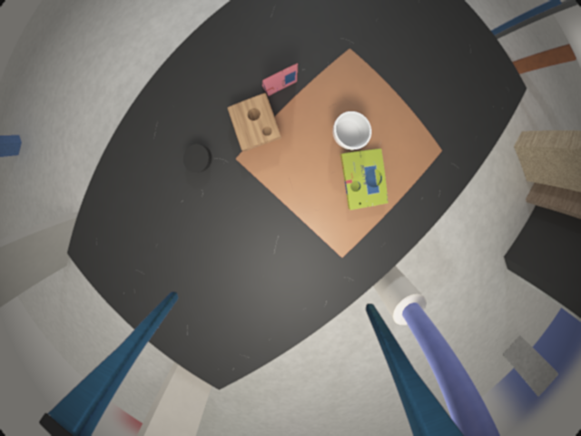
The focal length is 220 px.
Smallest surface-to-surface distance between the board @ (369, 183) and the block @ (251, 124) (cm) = 10.6
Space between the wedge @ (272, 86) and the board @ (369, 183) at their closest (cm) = 15.4
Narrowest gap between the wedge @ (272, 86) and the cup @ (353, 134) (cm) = 10.0
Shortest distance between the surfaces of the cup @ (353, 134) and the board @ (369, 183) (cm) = 0.8
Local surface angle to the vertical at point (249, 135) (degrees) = 90
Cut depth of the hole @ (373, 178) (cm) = 1.0
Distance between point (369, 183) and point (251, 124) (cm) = 22.8
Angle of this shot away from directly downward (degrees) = 14
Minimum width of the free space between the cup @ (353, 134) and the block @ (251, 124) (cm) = 8.5
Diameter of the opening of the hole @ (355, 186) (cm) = 1.9
